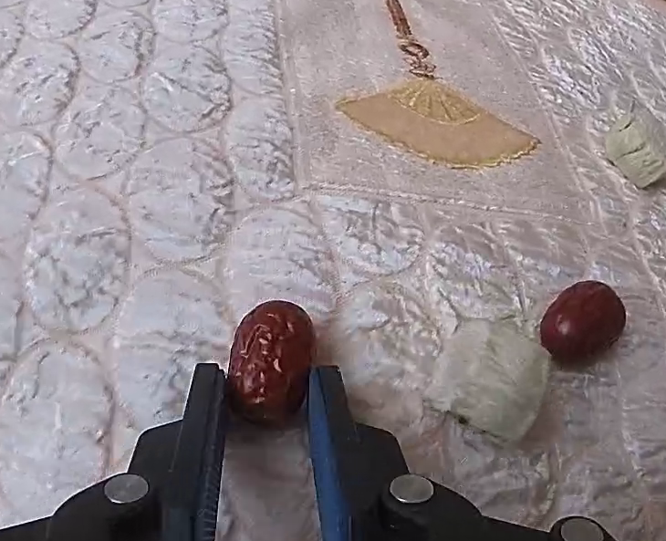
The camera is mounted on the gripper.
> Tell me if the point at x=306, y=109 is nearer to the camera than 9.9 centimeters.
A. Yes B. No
B
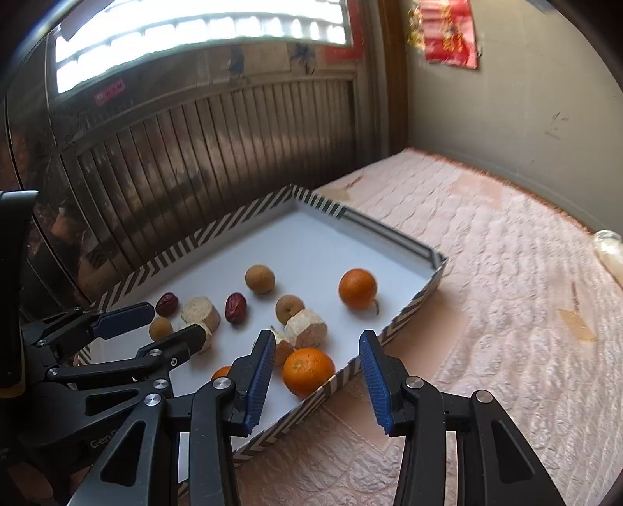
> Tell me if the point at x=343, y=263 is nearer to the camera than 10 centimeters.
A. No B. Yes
A
